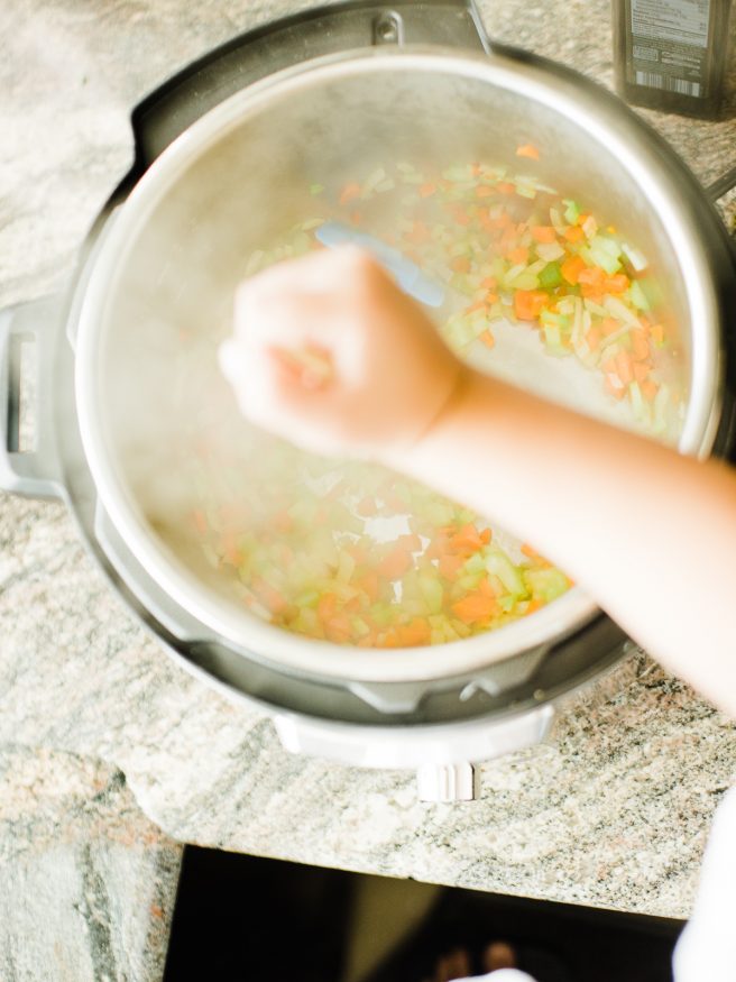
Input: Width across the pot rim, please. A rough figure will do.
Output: 23 cm
